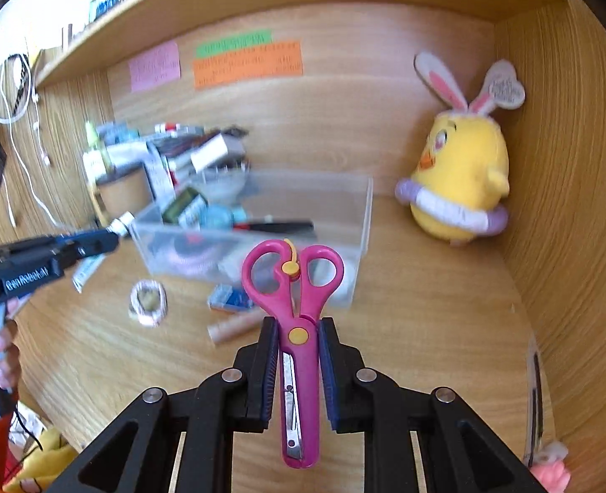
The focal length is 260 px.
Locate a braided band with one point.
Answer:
(148, 301)

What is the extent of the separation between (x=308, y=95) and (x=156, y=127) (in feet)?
1.07

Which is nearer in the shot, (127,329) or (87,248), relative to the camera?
(87,248)

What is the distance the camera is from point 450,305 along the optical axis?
23.2cm

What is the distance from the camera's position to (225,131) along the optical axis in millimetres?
397

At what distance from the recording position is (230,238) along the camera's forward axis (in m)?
0.22

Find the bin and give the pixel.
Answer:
[363, 219]

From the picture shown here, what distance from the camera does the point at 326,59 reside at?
1.095 feet

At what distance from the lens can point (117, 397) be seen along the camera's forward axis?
155 mm

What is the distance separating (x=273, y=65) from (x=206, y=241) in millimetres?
327

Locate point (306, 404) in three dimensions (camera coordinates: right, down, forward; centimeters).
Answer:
(0.2, 6.6, 9.5)

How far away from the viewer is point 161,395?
2.42 inches

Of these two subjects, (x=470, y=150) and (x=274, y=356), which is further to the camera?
(x=470, y=150)

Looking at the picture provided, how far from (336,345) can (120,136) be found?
0.62 metres

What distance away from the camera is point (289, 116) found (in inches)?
16.00

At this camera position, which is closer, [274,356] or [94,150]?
[274,356]

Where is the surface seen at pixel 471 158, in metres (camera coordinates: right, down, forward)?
(0.190, -0.102, 0.236)

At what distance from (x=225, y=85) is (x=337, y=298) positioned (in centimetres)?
41.3

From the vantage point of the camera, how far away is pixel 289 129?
1.374 feet
